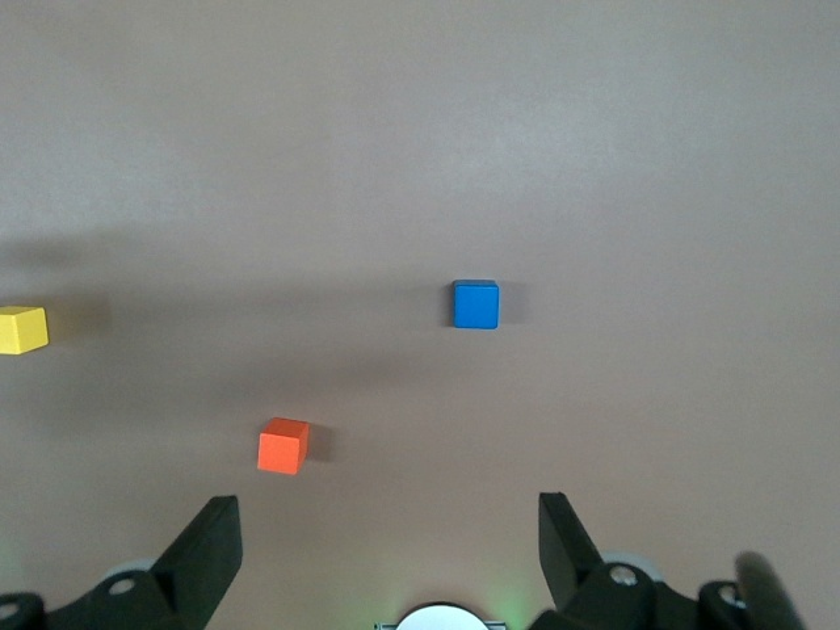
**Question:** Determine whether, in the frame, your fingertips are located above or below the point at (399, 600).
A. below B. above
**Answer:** B.

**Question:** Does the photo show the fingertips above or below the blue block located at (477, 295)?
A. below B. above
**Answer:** A.

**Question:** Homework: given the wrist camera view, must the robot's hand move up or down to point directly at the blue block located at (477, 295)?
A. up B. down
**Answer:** A.

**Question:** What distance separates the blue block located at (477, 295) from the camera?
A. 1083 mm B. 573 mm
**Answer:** B.

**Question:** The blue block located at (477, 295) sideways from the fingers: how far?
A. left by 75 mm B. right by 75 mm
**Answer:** B.

